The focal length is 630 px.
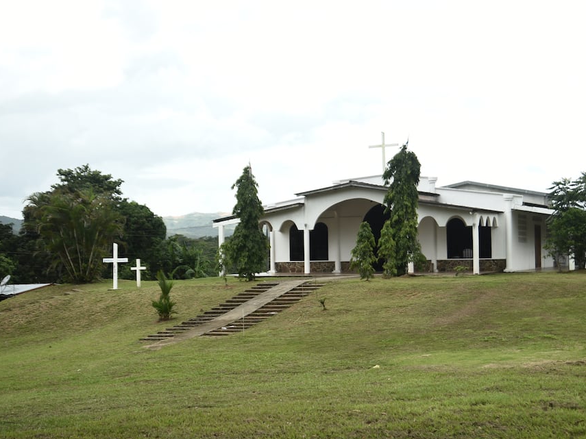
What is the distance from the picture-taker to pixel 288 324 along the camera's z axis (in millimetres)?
19872

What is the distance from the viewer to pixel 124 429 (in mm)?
7815

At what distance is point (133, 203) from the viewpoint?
51955mm

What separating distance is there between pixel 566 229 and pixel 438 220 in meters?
5.73

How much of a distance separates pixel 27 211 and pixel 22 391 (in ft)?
118

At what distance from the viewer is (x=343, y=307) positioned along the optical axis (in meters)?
21.3

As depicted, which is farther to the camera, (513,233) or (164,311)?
(513,233)

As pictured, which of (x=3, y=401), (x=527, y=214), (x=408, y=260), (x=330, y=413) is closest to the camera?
(x=330, y=413)

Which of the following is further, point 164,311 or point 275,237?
point 275,237

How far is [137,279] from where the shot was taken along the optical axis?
98.1ft

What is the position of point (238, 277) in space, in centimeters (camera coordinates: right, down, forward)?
(-252, 270, 2950)

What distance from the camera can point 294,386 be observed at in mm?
10760

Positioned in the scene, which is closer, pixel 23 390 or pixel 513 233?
pixel 23 390

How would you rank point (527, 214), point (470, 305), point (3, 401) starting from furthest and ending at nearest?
point (527, 214)
point (470, 305)
point (3, 401)

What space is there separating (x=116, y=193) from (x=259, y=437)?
5089cm

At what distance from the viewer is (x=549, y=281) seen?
21.8 m

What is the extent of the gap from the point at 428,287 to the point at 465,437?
16118 millimetres

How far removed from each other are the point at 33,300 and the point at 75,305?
3127 millimetres

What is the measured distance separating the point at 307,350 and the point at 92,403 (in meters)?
6.62

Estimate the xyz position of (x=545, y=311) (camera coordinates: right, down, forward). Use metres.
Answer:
(7.31, 2.66, 18.02)

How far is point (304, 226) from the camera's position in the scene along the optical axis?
32.7 meters

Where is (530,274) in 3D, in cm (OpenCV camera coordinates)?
(1013, 234, 2652)

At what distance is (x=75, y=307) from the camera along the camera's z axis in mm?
26752
